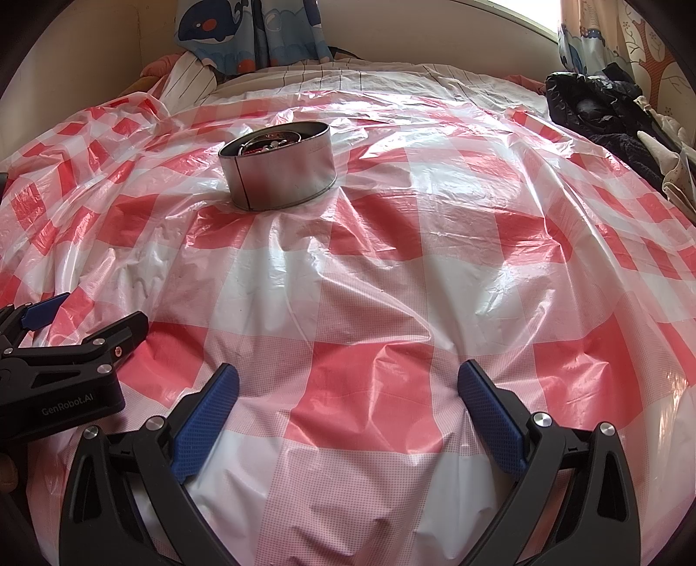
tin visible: true
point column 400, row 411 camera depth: 0.093m
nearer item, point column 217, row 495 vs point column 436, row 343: point column 217, row 495
